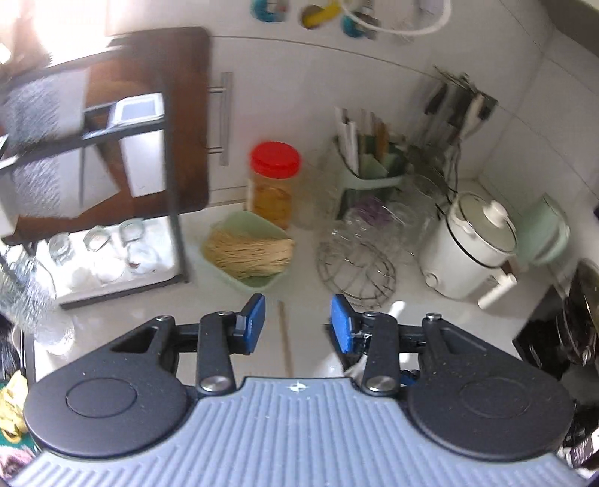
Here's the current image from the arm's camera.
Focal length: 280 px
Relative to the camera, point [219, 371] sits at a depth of 63 mm.
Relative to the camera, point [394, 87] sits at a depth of 516 mm.
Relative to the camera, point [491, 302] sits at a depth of 507 mm.
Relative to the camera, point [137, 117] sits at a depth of 231 mm.
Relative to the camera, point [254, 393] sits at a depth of 56 mm.
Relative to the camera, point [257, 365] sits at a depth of 385 mm.
